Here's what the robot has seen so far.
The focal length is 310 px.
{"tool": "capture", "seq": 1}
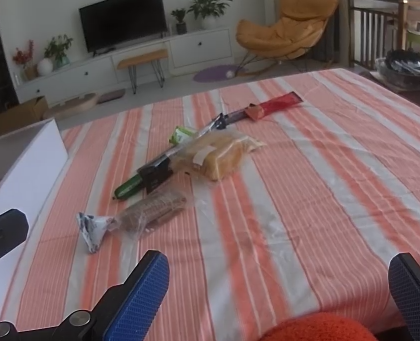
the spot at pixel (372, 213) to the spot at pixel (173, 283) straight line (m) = 0.266
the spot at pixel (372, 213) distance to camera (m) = 0.357
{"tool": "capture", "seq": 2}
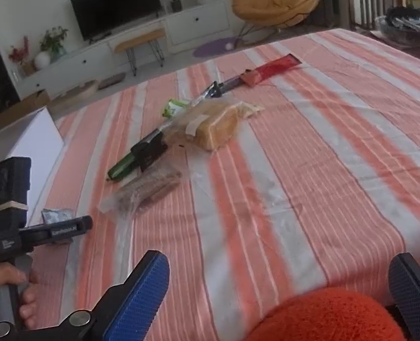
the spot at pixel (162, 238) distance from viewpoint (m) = 0.357
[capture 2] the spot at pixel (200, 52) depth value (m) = 2.741
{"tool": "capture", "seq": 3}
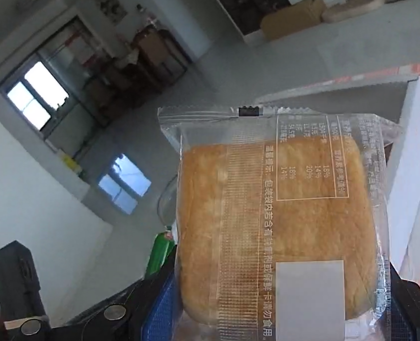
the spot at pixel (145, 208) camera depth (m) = 2.332
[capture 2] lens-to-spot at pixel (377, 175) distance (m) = 0.322
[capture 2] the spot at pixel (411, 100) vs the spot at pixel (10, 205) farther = spot at pixel (411, 100)
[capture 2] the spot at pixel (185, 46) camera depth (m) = 2.915
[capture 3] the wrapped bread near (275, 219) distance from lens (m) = 0.096
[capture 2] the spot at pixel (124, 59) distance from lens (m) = 2.897
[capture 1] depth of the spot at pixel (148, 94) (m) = 2.725
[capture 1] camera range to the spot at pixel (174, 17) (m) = 2.911
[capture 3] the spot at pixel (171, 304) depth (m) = 0.094
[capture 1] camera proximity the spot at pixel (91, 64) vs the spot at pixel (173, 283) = spot at pixel (173, 283)
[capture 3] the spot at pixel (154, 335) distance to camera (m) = 0.079
